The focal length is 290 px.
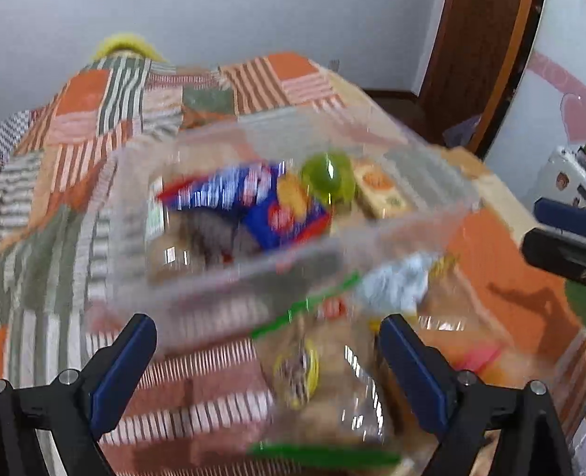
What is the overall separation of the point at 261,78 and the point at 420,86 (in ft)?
6.431

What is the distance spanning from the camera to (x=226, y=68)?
66.1 centimetres

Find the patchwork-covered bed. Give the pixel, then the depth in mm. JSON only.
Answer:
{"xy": [47, 195], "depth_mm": 348}

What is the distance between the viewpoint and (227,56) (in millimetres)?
1323

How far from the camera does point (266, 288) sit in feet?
0.505

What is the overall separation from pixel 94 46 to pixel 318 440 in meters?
1.617

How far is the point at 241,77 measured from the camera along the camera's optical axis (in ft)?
1.972

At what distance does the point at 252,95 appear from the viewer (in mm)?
565

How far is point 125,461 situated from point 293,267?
0.170m

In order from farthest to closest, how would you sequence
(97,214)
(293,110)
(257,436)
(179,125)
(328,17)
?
1. (328,17)
2. (293,110)
3. (179,125)
4. (97,214)
5. (257,436)

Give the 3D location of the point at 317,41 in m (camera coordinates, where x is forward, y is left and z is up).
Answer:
(1.456, -0.173, 1.191)

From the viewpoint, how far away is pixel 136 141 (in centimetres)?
35.3

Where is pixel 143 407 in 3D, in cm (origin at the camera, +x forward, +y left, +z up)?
(14.7, 9.6, -11.3)

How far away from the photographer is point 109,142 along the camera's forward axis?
0.414m

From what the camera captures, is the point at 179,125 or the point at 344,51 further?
the point at 344,51

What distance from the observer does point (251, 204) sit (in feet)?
0.524

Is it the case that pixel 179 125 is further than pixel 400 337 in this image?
Yes

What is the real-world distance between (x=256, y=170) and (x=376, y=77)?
2134mm
